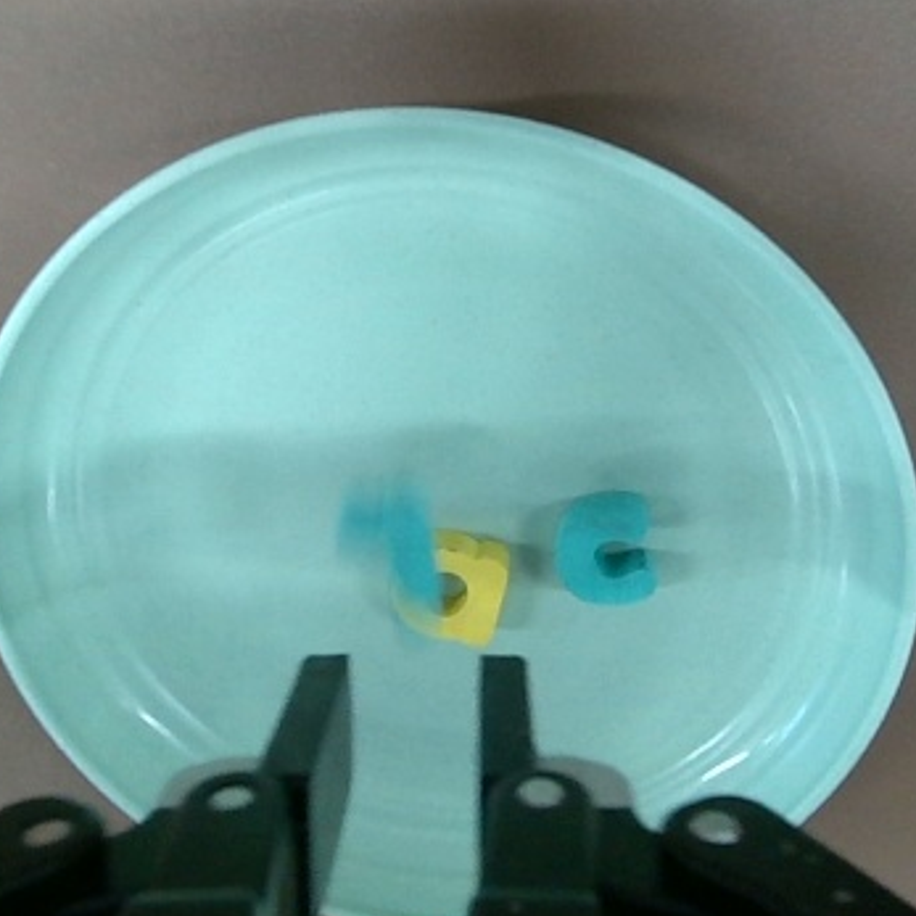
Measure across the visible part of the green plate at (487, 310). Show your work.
Physical span ≈ 19.3 cm
Edge pixels: (2, 647), (869, 362)
Span in pixels = √((869 - 2)² + (647 - 362)²) = 913 px
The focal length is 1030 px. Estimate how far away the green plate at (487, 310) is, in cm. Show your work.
Depth = focal length × physical span / span in pixels = 1030 × 19.3 / 913 = 21.8 cm
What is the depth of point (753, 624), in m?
0.226
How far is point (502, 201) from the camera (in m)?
0.199
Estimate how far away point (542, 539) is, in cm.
22.7
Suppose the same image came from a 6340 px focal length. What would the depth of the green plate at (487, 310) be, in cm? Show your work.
Depth = focal length × physical span / span in pixels = 6340 × 19.3 / 913 = 134.0 cm
